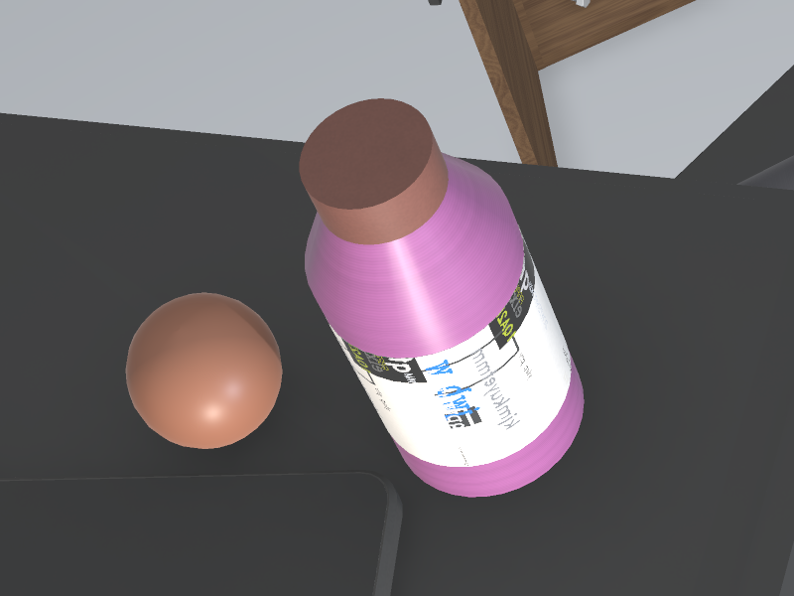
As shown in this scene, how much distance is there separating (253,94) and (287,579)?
6.824 ft

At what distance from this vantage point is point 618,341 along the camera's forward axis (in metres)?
0.57

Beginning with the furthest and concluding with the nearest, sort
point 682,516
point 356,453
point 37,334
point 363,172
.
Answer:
point 37,334
point 356,453
point 682,516
point 363,172

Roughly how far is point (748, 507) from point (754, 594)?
0.02 metres

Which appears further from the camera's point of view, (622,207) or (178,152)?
(178,152)

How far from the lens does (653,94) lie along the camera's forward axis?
7.971 feet

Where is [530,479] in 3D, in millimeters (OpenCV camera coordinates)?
(33, 44, 551)

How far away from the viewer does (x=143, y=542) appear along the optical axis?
564 millimetres

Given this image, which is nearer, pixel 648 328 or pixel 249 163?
pixel 648 328

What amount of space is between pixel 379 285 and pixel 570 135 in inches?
77.03

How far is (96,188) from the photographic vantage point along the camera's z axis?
0.65 meters

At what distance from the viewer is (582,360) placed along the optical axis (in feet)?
1.86

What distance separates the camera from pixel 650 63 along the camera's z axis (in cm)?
245.6

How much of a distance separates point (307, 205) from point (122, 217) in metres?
0.06

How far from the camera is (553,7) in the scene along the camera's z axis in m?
2.52

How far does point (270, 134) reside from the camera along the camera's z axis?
2.56 metres

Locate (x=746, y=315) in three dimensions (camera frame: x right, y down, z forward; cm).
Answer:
(8.7, 0.4, 56.1)
